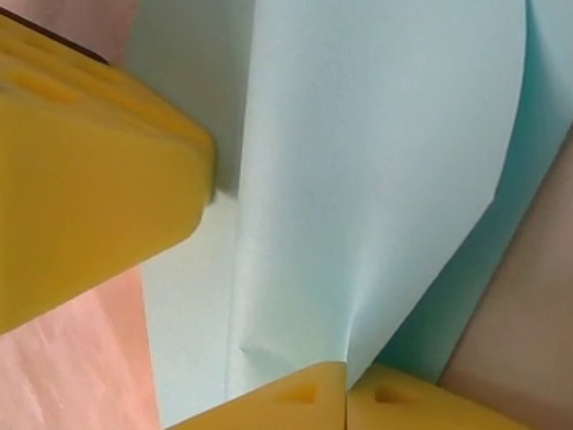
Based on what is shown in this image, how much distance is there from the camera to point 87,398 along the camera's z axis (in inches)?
6.55

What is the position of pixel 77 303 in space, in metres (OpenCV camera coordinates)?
(-0.051, 0.021, 0.167)

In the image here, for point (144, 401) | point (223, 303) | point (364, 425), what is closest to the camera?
point (364, 425)

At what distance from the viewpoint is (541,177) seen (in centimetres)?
7.2

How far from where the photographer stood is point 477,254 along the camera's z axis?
0.08m

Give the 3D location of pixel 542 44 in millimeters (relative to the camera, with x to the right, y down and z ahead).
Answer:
(29, -19, 70)

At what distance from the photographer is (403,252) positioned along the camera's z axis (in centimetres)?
8.8

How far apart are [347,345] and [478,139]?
37mm

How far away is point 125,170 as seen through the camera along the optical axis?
0.09m

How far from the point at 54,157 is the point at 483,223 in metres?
0.05

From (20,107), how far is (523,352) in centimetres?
6.6

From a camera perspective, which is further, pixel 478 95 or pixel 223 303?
pixel 223 303

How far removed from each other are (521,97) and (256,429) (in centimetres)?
4.9

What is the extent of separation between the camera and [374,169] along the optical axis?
0.09 m

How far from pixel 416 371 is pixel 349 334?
0.039 feet

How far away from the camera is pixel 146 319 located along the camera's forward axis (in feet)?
0.45

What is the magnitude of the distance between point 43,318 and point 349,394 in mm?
126

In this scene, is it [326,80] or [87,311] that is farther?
[87,311]

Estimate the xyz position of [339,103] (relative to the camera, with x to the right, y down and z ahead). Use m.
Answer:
(0.008, -0.016, 0.093)

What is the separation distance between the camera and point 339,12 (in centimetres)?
9.1

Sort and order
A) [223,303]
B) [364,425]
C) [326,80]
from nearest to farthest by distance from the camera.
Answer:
[364,425] → [326,80] → [223,303]

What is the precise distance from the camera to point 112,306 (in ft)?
0.51

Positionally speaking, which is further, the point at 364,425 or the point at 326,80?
the point at 326,80
